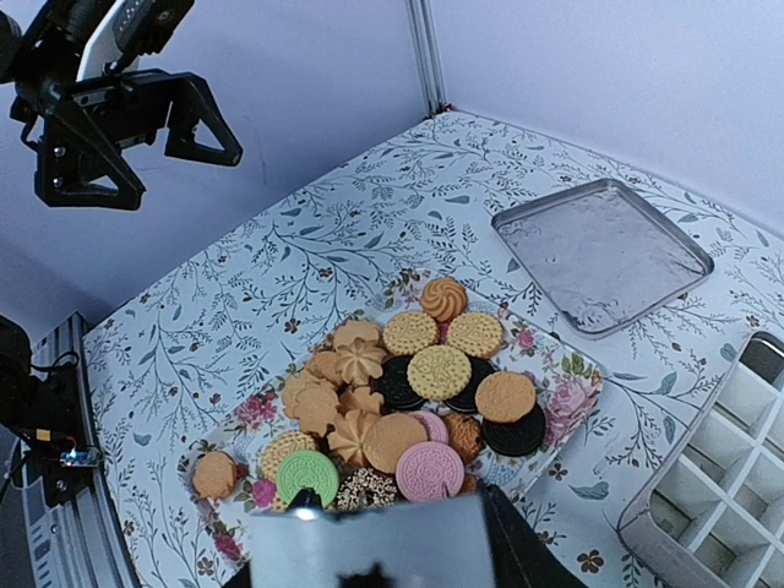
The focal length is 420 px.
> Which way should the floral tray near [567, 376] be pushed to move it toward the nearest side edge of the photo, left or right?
right
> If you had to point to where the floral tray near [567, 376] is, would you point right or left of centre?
right
